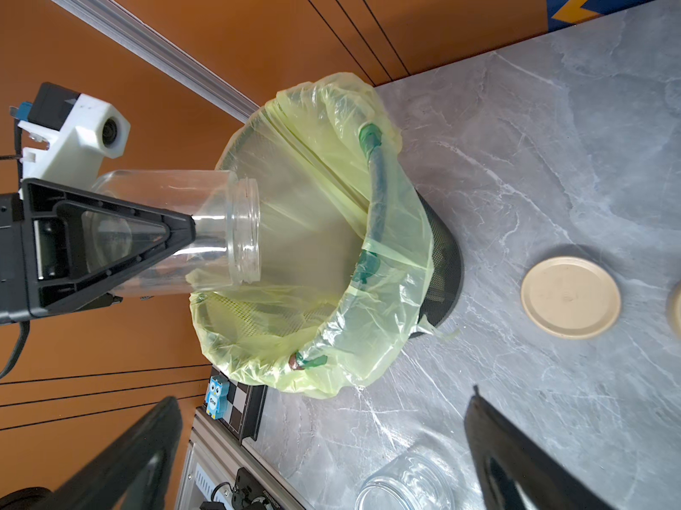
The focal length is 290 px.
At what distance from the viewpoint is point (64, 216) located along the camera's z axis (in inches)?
5.77

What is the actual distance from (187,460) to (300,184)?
29.21 inches

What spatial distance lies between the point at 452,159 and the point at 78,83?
659 mm

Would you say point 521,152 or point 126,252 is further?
point 521,152

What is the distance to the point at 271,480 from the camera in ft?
1.752

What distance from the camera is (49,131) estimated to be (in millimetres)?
182

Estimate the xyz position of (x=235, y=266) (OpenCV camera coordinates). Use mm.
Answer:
(-75, 7, 198)

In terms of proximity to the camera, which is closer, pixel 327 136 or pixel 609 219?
pixel 327 136

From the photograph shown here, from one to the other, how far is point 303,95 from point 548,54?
354 millimetres

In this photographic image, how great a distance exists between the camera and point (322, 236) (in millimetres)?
395

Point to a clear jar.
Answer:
[224, 213]

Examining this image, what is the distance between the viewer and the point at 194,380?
27.96 inches

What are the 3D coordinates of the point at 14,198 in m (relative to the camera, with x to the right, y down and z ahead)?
(-0.179, -0.029, 0.145)

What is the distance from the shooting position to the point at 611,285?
30.0cm

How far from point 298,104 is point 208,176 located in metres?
0.108

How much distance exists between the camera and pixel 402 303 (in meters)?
0.189

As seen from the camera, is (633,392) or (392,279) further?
(633,392)

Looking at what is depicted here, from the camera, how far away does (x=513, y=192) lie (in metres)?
0.383
